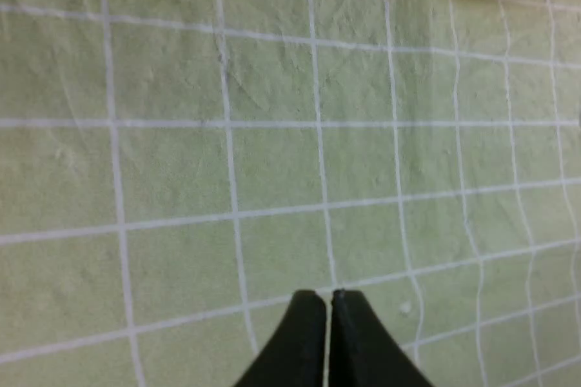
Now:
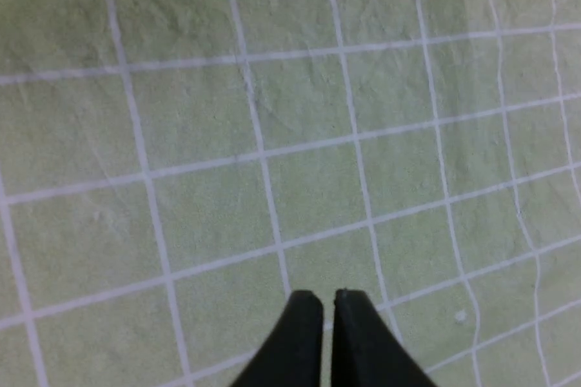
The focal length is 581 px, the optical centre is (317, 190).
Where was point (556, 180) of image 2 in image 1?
[502, 197]
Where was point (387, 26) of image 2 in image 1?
[357, 27]
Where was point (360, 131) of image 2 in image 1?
[323, 119]
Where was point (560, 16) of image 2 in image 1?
[513, 48]
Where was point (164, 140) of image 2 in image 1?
[135, 93]
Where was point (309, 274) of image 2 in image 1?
[263, 246]
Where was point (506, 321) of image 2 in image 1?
[448, 325]
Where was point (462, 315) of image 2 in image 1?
[407, 308]
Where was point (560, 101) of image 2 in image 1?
[509, 126]
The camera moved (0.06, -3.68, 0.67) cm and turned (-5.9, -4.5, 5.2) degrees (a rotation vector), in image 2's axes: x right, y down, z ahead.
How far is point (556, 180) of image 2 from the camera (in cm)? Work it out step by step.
In image 1: (502, 197)
Lens distortion: small
With the camera's turn undone = (502, 197) rotated by (5.9, 4.5, -5.2) degrees = (552, 117)
Parallax in y = 117 - 180 = -63 px
Pixels from centre = 117 - 190 = -73 px
Depth = (focal length * move down - pixels from centre * move ahead) / parallax = (581 * (-3.68) - (-73) * 0.67) / (-63) = (-2138.08 - (-48.91)) / (-63) = -2089.17 / (-63) = 33.2 cm
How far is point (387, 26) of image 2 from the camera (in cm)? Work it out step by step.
In image 1: (357, 27)
Lens distortion: small
With the camera's turn undone = (357, 27) rotated by (5.9, 4.5, -5.2) degrees = (387, -46)
Parallax in y = -46 - 26 = -72 px
Pixels from centre = -46 - 190 = -236 px
Depth = (focal length * move down - pixels from centre * move ahead) / parallax = (581 * (-3.68) - (-236) * 0.67) / (-72) = (-2138.08 - (-158.12)) / (-72) = -1979.96 / (-72) = 27.5 cm
